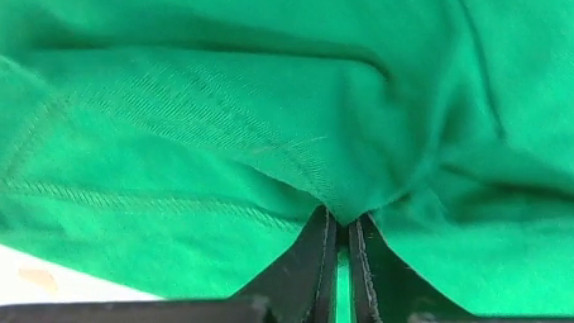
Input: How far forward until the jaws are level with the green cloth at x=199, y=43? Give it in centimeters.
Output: 2.1
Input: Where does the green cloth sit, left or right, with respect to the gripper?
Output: left
